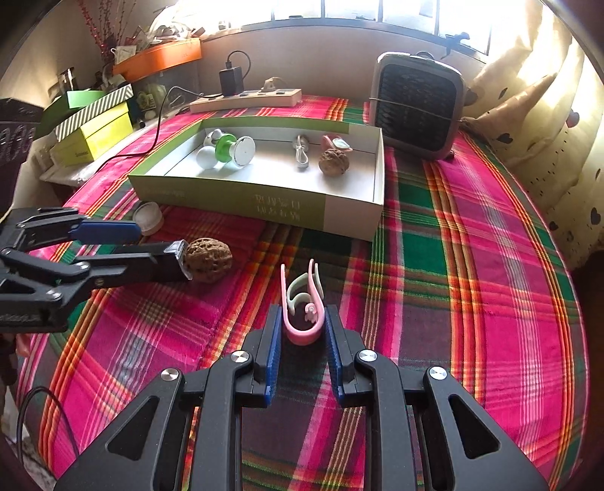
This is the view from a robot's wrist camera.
Input: Less than 200 millimetres between the lens and pixel 292,451?
Output: Yes
Input: Camera distance of pixel 443,127 (mm)?
Output: Roughly 204 millimetres
Input: If you measured from the camera, would pixel 280,74 or pixel 426,374 be closer?
Output: Pixel 426,374
Input: For my depth test, please say which of pixel 361,316 and pixel 199,391 is the farther object.
Output: Pixel 361,316
